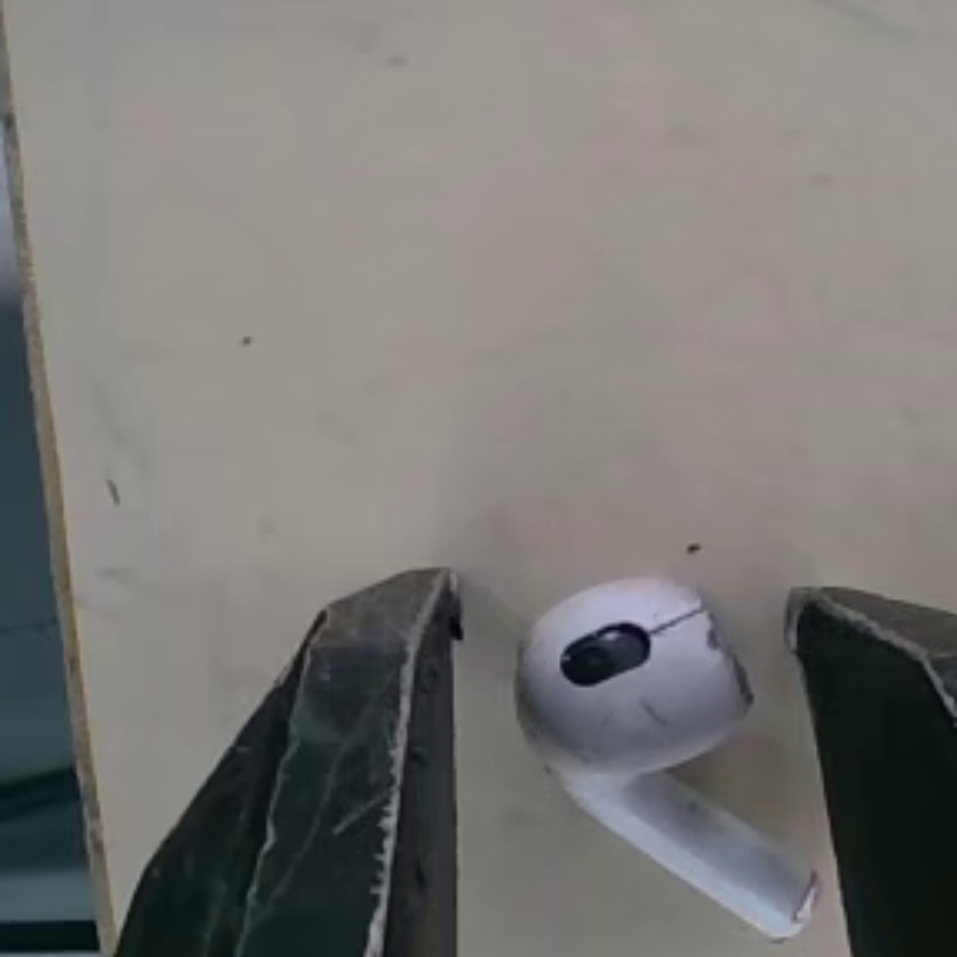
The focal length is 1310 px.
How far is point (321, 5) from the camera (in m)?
0.107
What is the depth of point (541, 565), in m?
0.110
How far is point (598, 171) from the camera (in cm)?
11.0
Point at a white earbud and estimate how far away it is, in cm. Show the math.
Location: (628, 688)
Edges: (579, 594), (740, 916)
Span in the image = √((740 - 579)² + (916 - 594)²) = 360 px
Real span ≈ 2.9 cm
Distance = focal length × real span / span in the image = 1310 × 2.9 / 360 = 10.6 cm
